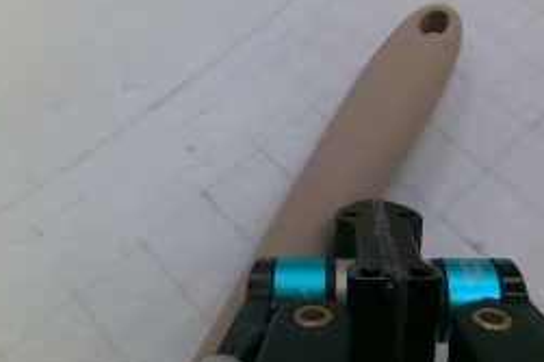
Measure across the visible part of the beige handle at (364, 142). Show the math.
Real span ≈ 1.8 cm
Opposite edges: (330, 121), (400, 165)
Span in the image = √((400 − 330)² + (165 − 121)²) = 83 px
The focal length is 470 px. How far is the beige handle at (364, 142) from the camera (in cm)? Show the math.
Depth = focal length × real span ÷ span in the image = 470 × 1.8 ÷ 83 = 10.2 cm
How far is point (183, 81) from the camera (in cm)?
13.8
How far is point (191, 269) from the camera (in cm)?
11.4
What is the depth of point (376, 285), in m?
0.073
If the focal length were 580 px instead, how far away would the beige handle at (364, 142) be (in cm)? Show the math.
Depth = focal length × real span ÷ span in the image = 580 × 1.8 ÷ 83 = 12.6 cm
